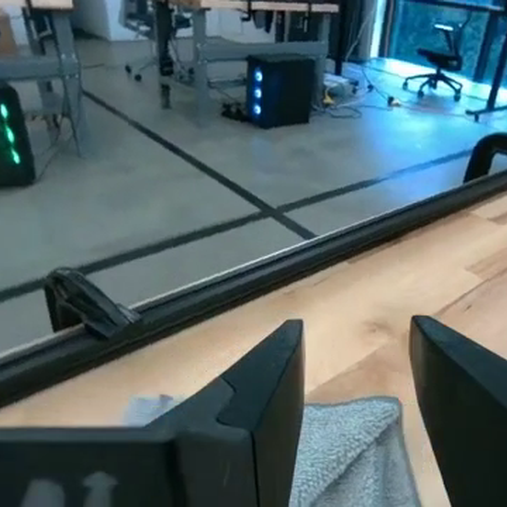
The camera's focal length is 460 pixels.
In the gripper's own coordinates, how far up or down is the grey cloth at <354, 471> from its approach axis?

11.9 cm down.

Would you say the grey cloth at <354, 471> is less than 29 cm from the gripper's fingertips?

Yes.

